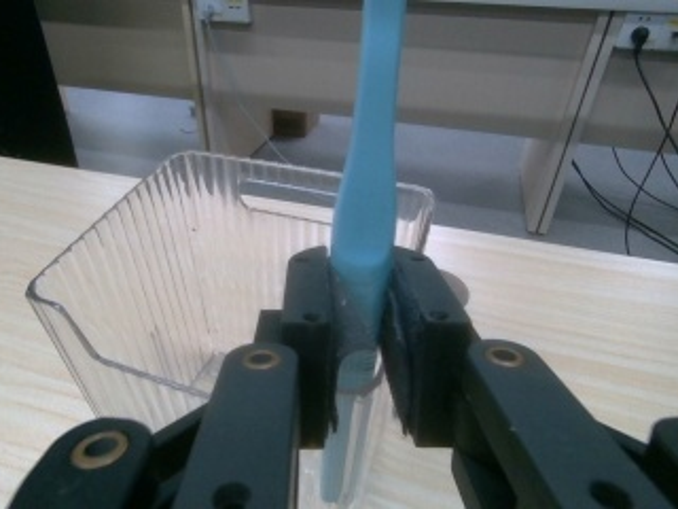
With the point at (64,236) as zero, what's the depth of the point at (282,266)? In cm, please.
-13.0
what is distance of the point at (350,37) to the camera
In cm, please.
133.6
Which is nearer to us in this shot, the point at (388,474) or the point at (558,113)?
point at (388,474)
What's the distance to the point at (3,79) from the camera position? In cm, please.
110.4
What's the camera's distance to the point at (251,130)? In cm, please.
180.5
